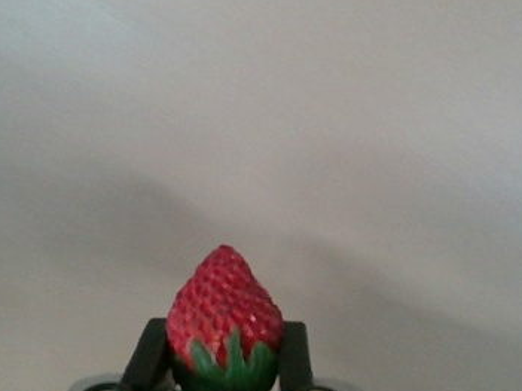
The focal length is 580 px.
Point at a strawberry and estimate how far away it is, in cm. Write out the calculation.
Position in the image: (225, 323)
Endpoints: (167, 324), (283, 324)
Apparent size = 283 - 167 = 116 px
True size: about 3.0 cm
Distance = focal length * true size / apparent size = 580 * 3.0 / 116 = 15.0 cm
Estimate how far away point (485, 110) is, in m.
0.214
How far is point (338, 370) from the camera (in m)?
0.227
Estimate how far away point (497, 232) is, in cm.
21.8
